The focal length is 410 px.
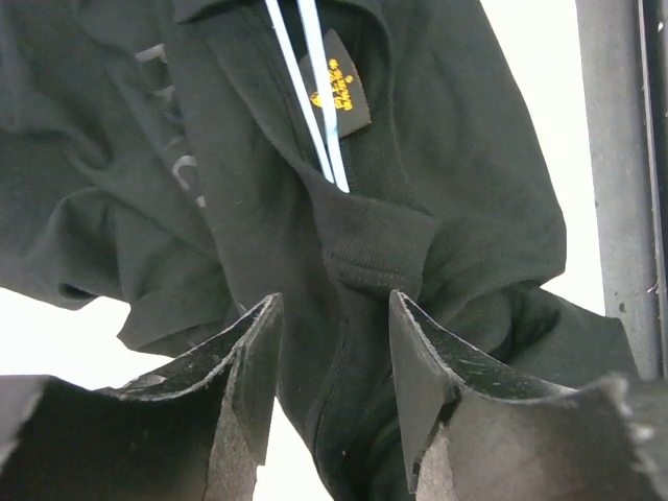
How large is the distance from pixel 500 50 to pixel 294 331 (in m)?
0.168

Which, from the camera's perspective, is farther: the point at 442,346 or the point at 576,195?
the point at 576,195

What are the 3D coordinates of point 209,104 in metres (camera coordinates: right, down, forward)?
(-0.070, -0.078, 0.217)

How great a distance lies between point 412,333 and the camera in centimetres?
10.5

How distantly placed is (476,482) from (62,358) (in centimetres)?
37.1

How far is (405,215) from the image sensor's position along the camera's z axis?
0.155m

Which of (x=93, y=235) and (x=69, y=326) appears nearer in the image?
(x=93, y=235)

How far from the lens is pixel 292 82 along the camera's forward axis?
198 millimetres

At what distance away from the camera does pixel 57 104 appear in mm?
265

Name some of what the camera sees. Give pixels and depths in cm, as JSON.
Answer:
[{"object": "shirt", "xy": [438, 188], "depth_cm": 20.5}, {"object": "yellow emblem", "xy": [336, 87], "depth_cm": 19.0}]

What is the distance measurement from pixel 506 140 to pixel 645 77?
8.3 centimetres

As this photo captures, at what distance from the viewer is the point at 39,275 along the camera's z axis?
26.3 centimetres

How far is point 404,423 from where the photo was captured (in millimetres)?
121

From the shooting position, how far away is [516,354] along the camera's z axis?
7.14 inches

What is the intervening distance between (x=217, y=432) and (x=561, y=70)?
235 millimetres

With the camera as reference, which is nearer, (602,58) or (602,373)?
(602,373)

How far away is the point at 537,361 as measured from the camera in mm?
175

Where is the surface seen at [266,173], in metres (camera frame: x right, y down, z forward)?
(-0.036, -0.039, 0.202)
